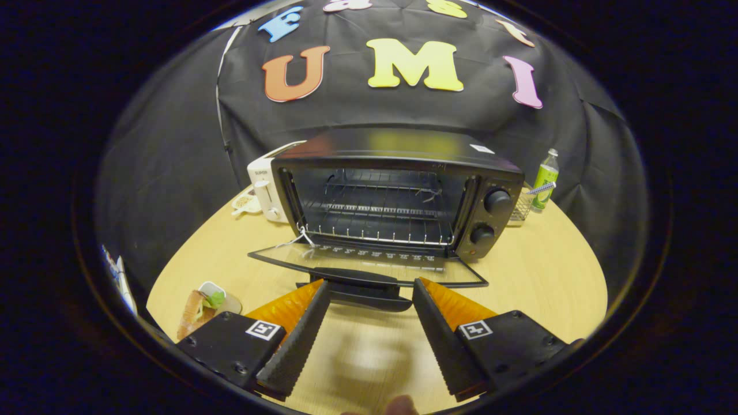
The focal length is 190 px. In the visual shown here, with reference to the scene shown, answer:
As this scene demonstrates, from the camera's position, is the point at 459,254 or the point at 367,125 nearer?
the point at 459,254

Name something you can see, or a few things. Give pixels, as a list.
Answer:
- wire basket (522, 206)
- green-labelled bottle (545, 178)
- sandwich (199, 312)
- light wooden table (537, 276)
- wire rack (375, 213)
- thin white string (311, 243)

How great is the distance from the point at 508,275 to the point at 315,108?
0.801 metres

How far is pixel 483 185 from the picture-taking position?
0.187m

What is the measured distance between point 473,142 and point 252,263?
0.479m

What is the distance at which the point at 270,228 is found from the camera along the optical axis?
0.389m

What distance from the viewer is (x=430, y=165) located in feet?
0.609

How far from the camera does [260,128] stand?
0.593m

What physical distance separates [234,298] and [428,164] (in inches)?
14.55

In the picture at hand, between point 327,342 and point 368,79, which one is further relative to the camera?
point 368,79

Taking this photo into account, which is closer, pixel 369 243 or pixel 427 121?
pixel 369 243

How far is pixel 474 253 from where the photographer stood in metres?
0.255

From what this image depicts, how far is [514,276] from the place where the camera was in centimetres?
23.2

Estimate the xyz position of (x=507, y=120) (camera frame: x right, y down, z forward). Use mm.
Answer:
(523, -405, 495)

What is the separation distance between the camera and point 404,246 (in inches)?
11.96

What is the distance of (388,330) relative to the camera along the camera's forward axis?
0.188 meters

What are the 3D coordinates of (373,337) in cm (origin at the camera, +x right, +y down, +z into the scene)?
(-0.1, 18.2, 17.8)

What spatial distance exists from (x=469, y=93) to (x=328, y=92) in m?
0.520
